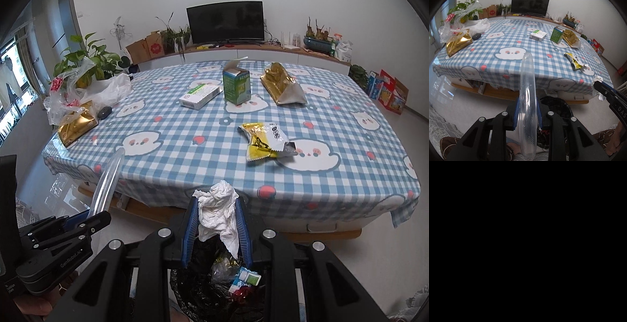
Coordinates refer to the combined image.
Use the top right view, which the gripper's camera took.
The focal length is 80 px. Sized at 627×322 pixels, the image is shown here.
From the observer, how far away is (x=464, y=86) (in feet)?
1.453

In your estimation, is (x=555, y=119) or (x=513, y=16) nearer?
(x=555, y=119)

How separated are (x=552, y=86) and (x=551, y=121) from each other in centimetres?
21.4

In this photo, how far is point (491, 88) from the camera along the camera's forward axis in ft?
1.577

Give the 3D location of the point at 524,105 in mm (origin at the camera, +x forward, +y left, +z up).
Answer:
(118, 4, -39)

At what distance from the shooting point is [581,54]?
1.098ft

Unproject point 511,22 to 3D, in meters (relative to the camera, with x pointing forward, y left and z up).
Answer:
(0.459, 0.128, 0.465)

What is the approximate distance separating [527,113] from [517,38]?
0.325 meters

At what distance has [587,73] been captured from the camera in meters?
0.259

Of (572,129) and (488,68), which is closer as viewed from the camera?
(572,129)

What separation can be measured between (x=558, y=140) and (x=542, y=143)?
0.344m

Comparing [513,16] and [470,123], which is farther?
[513,16]

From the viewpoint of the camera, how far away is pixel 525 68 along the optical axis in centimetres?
15.1

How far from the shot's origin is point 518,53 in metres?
0.254

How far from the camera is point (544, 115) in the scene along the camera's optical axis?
7.4cm

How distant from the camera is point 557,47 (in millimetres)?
312

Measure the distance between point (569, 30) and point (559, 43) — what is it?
5.66 inches
